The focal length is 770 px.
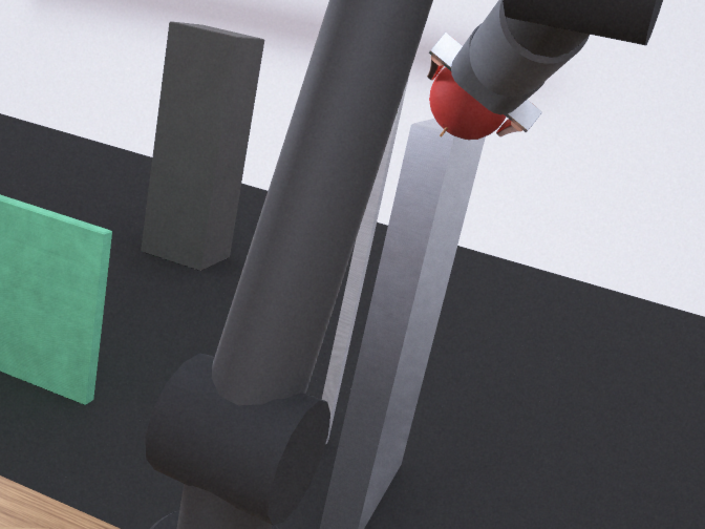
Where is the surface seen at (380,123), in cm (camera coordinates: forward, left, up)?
(42.6, -1.5, 7.8)

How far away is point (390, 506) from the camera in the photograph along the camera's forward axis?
208.6 cm

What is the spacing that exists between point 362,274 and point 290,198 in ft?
5.614

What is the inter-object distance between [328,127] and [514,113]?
27.1 centimetres

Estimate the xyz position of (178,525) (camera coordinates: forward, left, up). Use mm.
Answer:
(453, 102, -153)

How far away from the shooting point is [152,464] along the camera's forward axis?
43.8 cm

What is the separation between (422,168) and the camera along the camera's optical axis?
5.303ft

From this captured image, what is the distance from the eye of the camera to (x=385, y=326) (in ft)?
5.667

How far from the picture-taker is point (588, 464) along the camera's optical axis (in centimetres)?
252.6

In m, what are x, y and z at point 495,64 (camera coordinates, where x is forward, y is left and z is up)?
(0.533, -0.099, 0.138)

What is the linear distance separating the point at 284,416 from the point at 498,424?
236.0cm

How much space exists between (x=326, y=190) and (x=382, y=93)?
61 mm

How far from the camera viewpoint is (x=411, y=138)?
1.609m

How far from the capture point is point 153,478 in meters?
1.992

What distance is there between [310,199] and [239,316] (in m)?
0.075

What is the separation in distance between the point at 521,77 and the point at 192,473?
13.18 inches

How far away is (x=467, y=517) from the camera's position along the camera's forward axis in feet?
6.917

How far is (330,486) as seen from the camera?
1.872 meters
